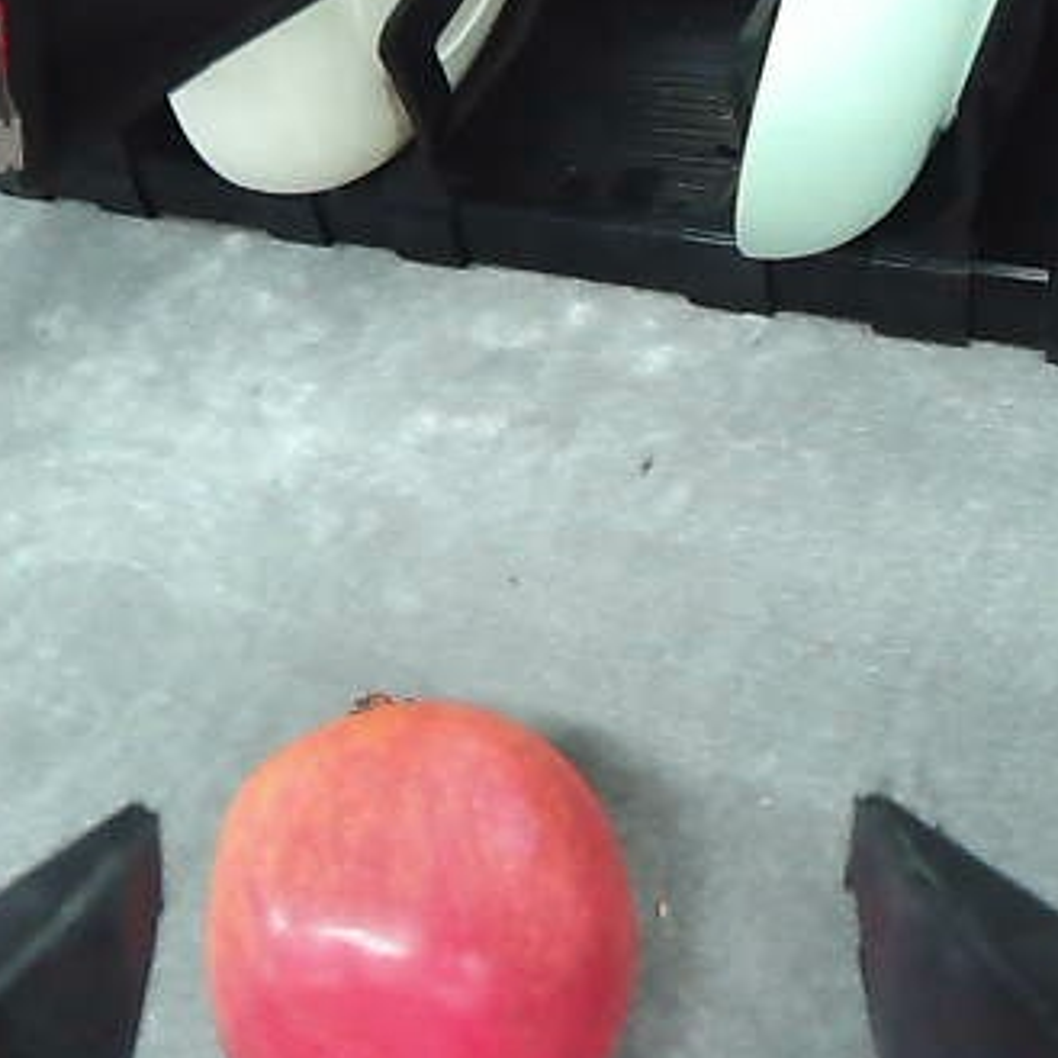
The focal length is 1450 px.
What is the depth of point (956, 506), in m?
0.315
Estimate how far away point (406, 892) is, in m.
0.230
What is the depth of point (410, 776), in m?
0.243
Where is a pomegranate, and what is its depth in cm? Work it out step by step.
Pixel: (426, 930)
Endpoints: (207, 934), (638, 934)
Apparent size = 638 - 207 = 431 px
Actual size ≈ 7.4 cm
Depth = focal length × actual size / apparent size = 1450 × 7.4 / 431 = 24.9 cm
